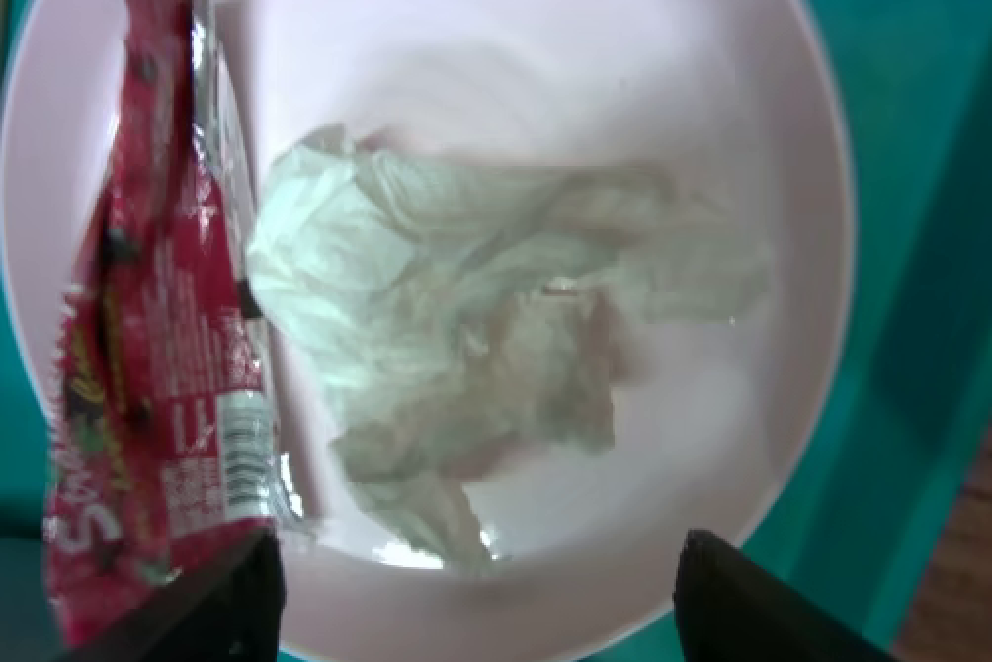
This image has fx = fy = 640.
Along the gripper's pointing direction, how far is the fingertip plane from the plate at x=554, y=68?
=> Around 68 millimetres forward.
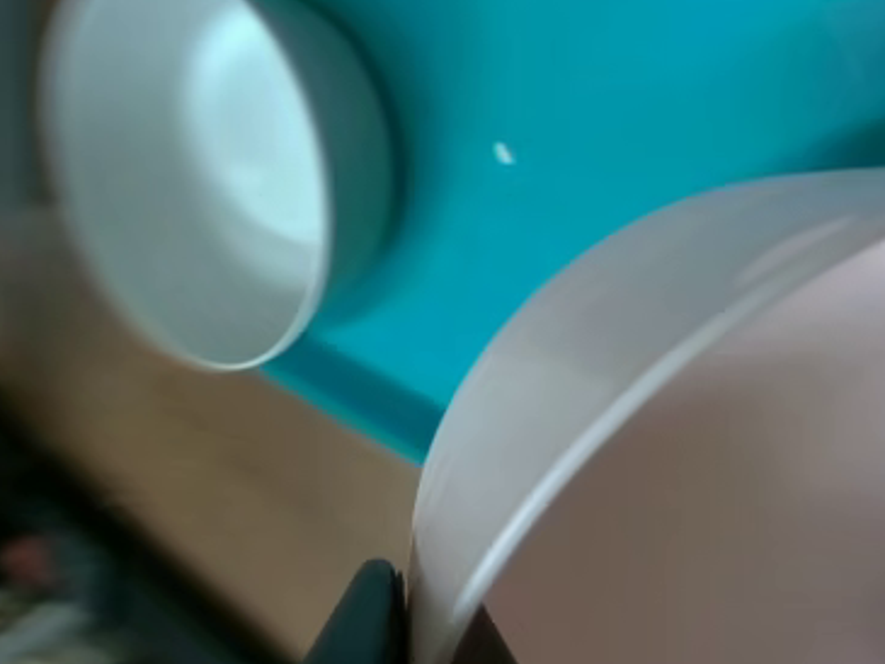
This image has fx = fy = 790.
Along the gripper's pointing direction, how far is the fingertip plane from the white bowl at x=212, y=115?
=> Around 212 millimetres forward.
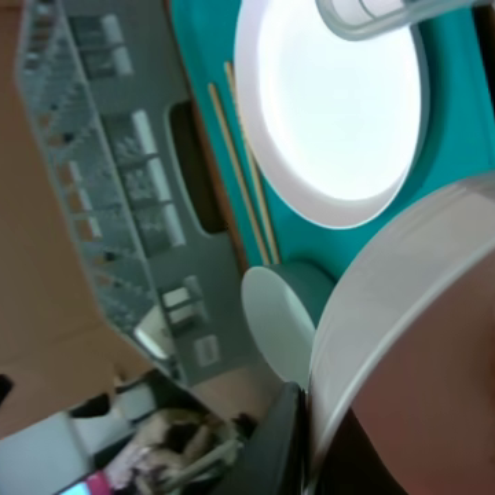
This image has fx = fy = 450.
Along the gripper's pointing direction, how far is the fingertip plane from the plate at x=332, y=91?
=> Around 250 millimetres forward.
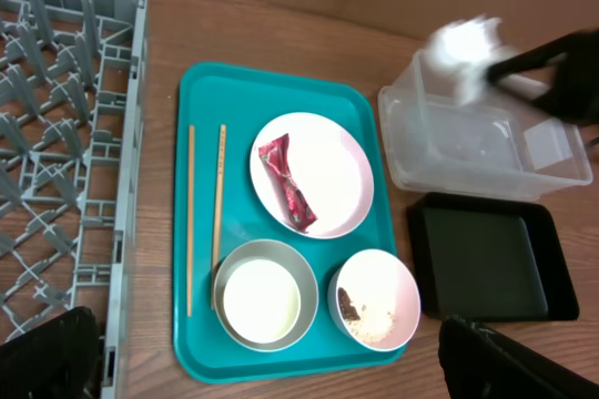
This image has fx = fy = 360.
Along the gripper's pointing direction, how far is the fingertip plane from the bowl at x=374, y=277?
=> Around 320 millimetres forward.
